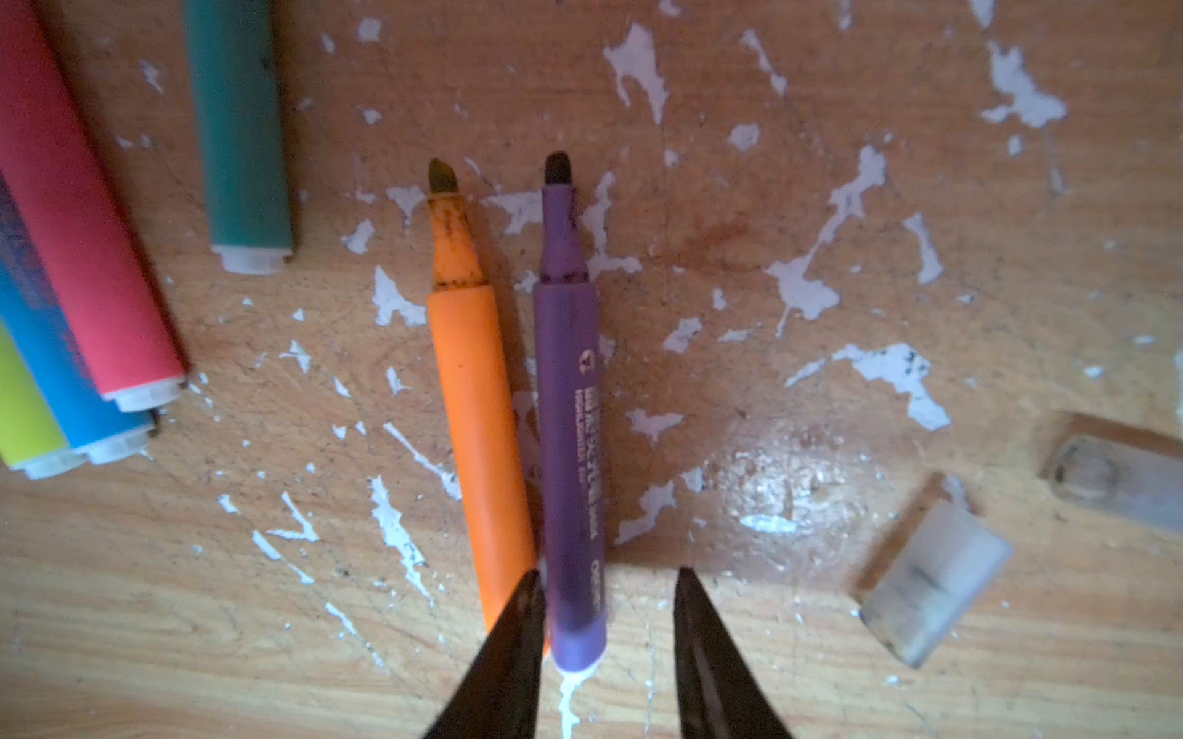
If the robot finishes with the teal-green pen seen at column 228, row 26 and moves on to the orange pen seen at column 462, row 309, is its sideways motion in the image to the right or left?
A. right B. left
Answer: A
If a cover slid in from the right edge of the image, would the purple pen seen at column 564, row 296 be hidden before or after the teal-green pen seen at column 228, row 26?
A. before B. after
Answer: A
